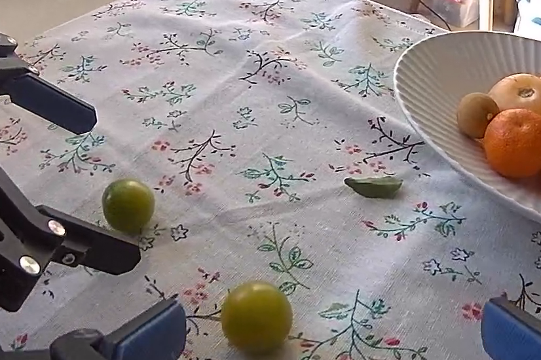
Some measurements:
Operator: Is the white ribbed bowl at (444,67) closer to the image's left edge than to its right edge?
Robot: no
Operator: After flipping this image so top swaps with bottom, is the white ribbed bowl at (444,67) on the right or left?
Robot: right
